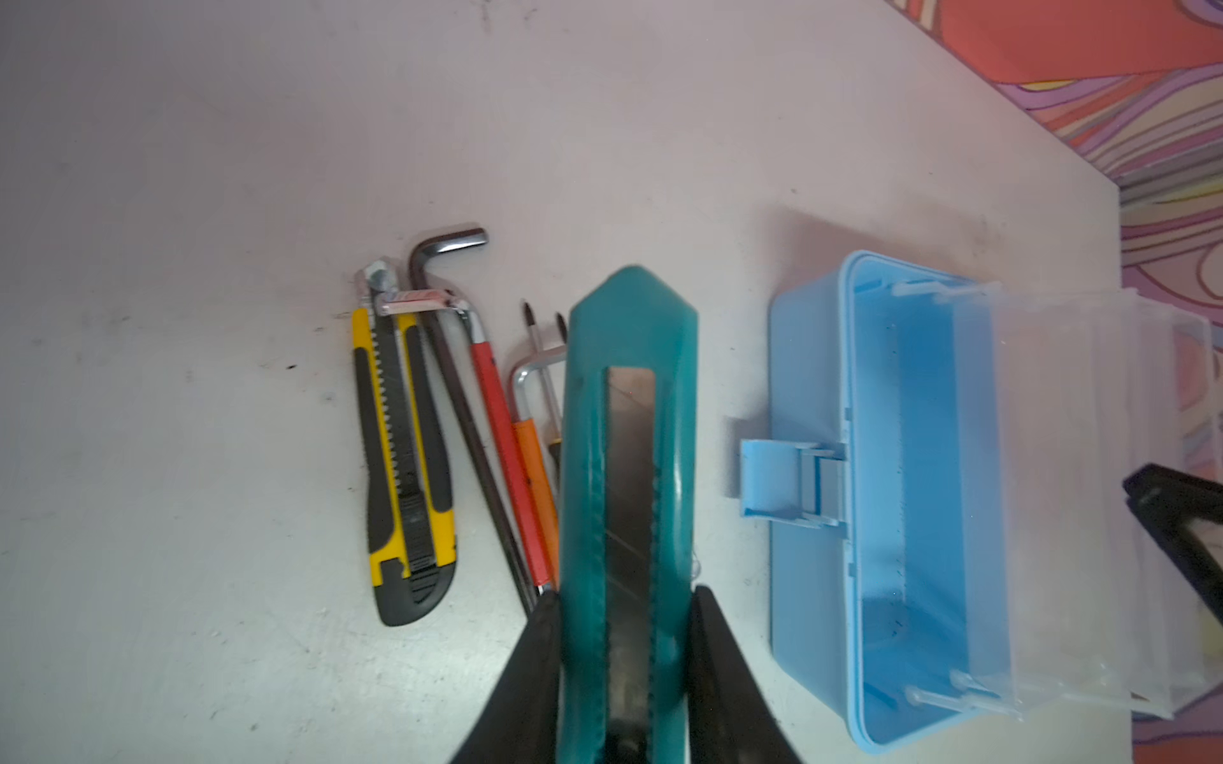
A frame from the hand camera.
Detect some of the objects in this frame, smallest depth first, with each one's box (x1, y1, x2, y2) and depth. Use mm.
yellow black utility knife: [352, 260, 457, 626], 202 mm
orange handled hex key: [510, 346, 566, 588], 236 mm

